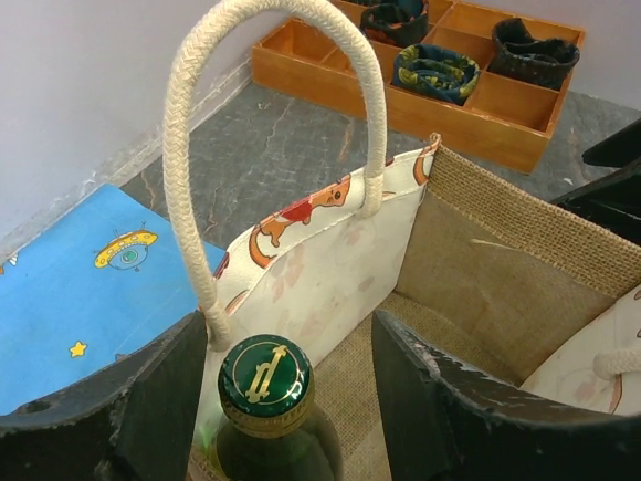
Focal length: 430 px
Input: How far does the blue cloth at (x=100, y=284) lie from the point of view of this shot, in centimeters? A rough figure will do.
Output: 35 cm
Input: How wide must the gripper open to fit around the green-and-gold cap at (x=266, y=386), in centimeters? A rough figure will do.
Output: 3 cm
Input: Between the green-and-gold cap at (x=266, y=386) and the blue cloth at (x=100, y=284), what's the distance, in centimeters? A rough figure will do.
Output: 28 cm
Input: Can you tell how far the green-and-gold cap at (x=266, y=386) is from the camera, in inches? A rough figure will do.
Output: 5 in
